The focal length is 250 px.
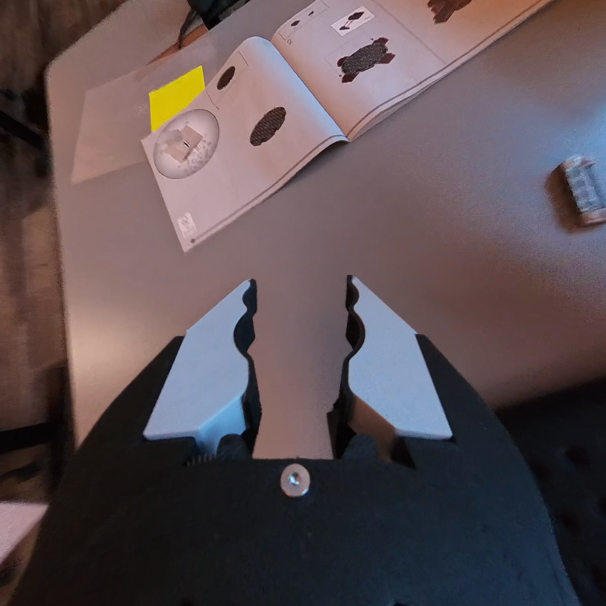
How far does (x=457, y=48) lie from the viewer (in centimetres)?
21.8

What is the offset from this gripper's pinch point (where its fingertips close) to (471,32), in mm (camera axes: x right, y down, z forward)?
(145, -217, 65)

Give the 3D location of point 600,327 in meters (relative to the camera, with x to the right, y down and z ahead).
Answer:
(0.184, 0.015, 0.157)

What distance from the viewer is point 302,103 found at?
0.797ft

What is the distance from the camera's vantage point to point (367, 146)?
226mm

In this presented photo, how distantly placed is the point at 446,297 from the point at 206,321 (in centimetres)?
16.6

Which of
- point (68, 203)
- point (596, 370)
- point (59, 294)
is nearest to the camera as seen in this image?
point (596, 370)

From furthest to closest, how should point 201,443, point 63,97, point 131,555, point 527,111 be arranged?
point 63,97 → point 527,111 → point 201,443 → point 131,555

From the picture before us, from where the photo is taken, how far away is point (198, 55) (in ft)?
1.034

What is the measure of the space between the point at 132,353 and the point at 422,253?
28.0cm

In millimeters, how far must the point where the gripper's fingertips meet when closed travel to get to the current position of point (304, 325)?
66

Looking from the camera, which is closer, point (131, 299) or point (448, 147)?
point (448, 147)

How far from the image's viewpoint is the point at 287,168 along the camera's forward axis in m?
0.240

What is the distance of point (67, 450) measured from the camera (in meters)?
1.115

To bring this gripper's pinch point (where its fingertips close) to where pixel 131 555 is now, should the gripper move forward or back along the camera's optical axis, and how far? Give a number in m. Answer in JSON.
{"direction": "back", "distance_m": 0.111}

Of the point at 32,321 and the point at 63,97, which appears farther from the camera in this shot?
the point at 32,321

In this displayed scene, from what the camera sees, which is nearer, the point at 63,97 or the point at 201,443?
the point at 201,443

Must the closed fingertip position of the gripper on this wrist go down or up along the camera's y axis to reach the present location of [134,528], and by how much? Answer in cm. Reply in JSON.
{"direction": "down", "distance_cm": 5.4}

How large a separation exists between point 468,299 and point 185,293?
0.242 metres

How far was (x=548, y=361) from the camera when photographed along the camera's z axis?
0.161 meters

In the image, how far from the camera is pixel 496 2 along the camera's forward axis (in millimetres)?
216

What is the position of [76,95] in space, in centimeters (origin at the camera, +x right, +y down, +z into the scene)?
(-33.4, -30.6, 37.4)

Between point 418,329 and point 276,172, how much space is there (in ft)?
0.624

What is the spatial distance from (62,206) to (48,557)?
427 millimetres

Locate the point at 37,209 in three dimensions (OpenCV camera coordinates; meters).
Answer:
(-1.628, -0.571, 1.556)

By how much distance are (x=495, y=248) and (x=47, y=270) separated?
6.514 feet

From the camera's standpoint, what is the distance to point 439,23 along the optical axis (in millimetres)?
228
